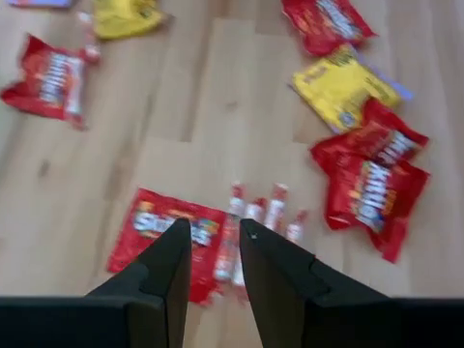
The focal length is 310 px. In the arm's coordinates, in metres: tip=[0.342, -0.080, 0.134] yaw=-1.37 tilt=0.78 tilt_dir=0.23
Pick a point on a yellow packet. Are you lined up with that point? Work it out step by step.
Yellow packet: at (337, 82)
Going straight down, the gripper lands at: (207, 279)
Error right in the image ≈ 0.119 m
Error up in the image ≈ 0.164 m
Image right, in the arm's axes = (cos(yaw), sin(yaw)) = (cos(-1.37), sin(-1.37)) = (0.199, -0.980)
Image up, in the arm's axes = (-sin(yaw), cos(yaw)) = (0.980, 0.199)
Move = error right × image right + error up × image up = 0.119 × (0.199, -0.980) + 0.164 × (0.980, 0.199) = (0.184, -0.084) m
New position = tip + move = (0.342, -0.080) + (0.184, -0.084) = (0.526, -0.164) m
Distance to move = √(0.184² + (-0.084)²) = 0.202 m
Lined up (within 0.02 m)? 0.202 ≥ 0.02, so no
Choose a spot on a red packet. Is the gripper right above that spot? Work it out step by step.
Red packet: at (156, 211)
Going straight down, the gripper lands at: (207, 279)
Error right in the image ≈ -0.039 m
Error up in the image ≈ 0.052 m
Image right, in the arm's axes = (cos(yaw), sin(yaw)) = (cos(-1.37), sin(-1.37)) = (0.199, -0.980)
Image up, in the arm's axes = (-sin(yaw), cos(yaw)) = (0.980, 0.199)
Move = error right × image right + error up × image up = -0.039 × (0.199, -0.980) + 0.052 × (0.980, 0.199) = (0.043, 0.049) m
New position = tip + move = (0.342, -0.080) + (0.043, 0.049) = (0.385, -0.031) m
Distance to move = √(0.043² + 0.049²) = 0.065 m
Lined up (within 0.02 m)? 0.065 ≥ 0.02, so no
